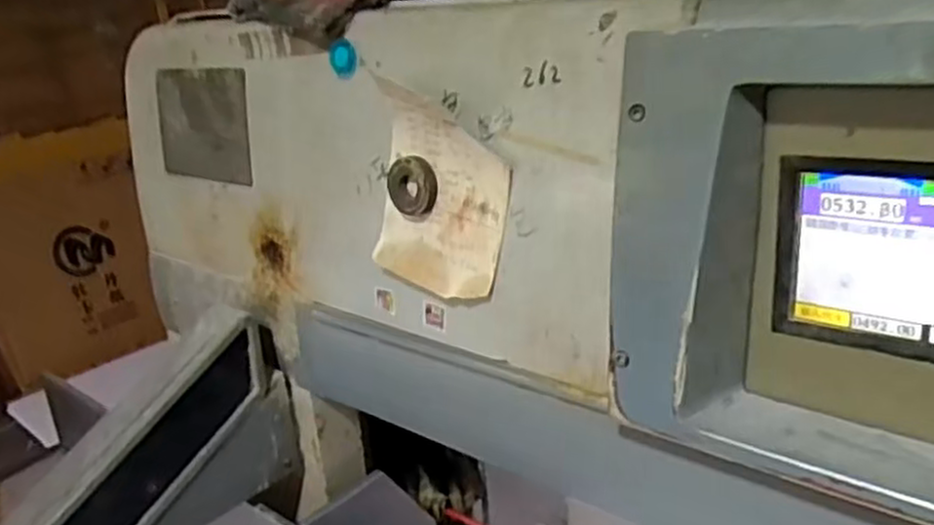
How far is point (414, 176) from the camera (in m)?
0.615
